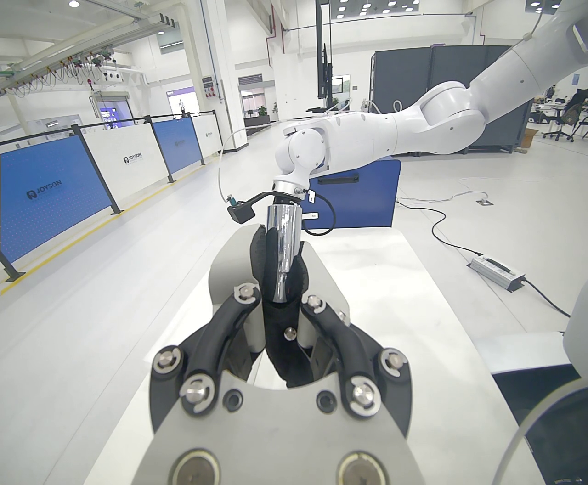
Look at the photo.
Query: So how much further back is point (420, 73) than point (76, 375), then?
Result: 1.85 metres
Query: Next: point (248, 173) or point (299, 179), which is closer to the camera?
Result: point (299, 179)
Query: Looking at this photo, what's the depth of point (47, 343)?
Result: 1.25 metres
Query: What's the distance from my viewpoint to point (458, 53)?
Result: 2.68 metres
